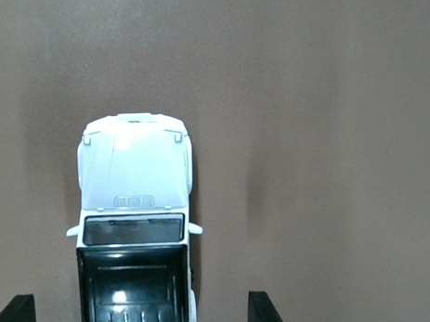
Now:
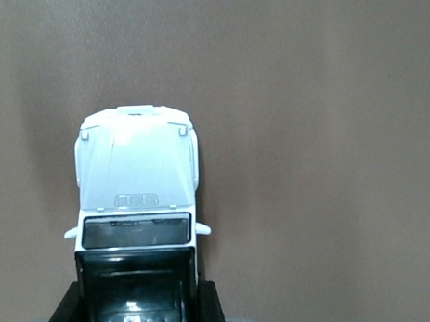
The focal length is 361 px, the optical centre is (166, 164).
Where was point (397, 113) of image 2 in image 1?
[391, 184]
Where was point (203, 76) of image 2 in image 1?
[216, 140]
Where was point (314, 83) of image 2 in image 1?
[317, 153]
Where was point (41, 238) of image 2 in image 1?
[57, 277]
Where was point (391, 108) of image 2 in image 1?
[387, 179]
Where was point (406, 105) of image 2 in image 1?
[400, 177]
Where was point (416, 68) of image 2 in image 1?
[412, 144]
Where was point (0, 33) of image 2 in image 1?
[32, 90]
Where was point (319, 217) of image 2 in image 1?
[313, 274]
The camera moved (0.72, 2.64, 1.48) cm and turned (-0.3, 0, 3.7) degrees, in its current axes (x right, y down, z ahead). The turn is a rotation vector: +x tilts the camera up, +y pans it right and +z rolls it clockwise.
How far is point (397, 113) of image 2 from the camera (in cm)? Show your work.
Match in image 1: (391, 184)
Lens distortion: small
With the camera's turn undone = (391, 184) rotated by (0.3, 0, -3.7) degrees = (392, 168)
Parallax in y = 168 - 113 = 55 px
Pixels from centre = 168 - 164 = 4 px
Depth = (focal length * move down - pixels from centre * move ahead) / parallax = (361 * 2.64 - 4 * 1.48) / 55 = (953.04 - 5.92) / 55 = 947.12 / 55 = 17.2 cm
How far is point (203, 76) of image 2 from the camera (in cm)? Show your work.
Match in image 1: (216, 140)
Lens distortion: small
With the camera's turn undone = (216, 140) rotated by (0.3, 0, -3.7) degrees = (214, 135)
Parallax in y = 135 - 76 = 59 px
Pixels from centre = 135 - 164 = -29 px
Depth = (focal length * move down - pixels from centre * move ahead) / parallax = (361 * 2.64 - (-29) * 1.48) / 59 = (953.04 - (-42.92)) / 59 = 995.96 / 59 = 16.9 cm
